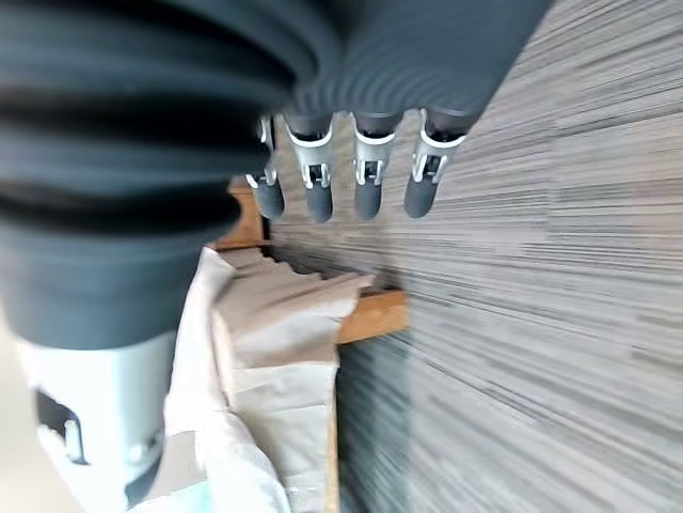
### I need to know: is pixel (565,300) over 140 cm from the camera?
No

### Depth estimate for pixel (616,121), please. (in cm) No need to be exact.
Depth: 52 cm.

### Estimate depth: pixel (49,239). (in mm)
Looks like 63 mm.

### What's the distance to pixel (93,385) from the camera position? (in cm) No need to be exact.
I'd say 10 cm.

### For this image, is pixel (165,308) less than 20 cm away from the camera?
Yes

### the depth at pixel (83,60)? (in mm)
The depth is 46 mm.

